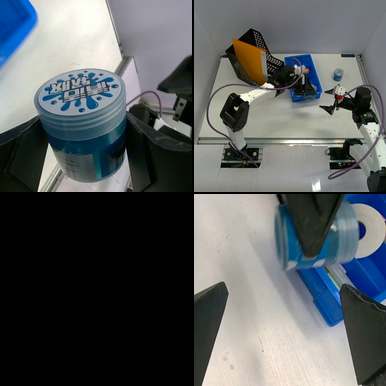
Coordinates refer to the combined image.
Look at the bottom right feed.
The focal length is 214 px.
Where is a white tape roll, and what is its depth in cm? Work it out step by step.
Location: (370, 229)
Opposite edges: (368, 204), (371, 254)
Size in the image = √((371 - 368)² + (254 - 204)²) = 50 px
Actual size ≈ 9.7 cm
Distance from the camera = focal length × actual size / size in the image = 214 × 9.7 / 50 = 41.5 cm
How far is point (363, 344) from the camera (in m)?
0.104
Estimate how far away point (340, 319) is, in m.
0.333
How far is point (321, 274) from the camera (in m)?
0.317
